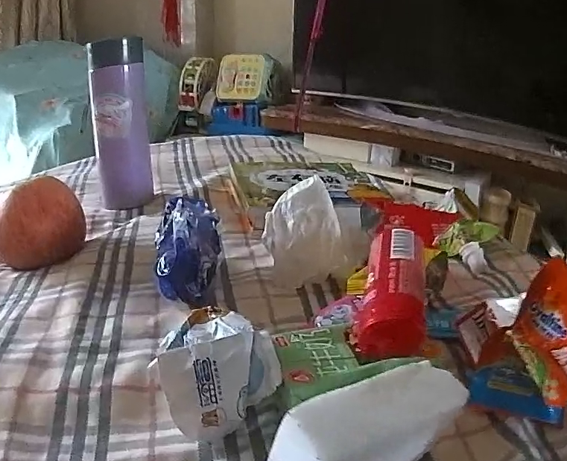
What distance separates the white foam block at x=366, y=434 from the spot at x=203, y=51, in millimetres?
1914 millimetres.
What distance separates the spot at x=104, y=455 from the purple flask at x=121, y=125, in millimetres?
387 millimetres.
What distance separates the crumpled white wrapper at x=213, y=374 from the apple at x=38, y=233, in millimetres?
266 millimetres.
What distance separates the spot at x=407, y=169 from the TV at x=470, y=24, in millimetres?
532 millimetres.
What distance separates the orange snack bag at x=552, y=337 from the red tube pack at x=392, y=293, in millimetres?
93 millimetres.
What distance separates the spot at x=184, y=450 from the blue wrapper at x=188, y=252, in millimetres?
149 millimetres.
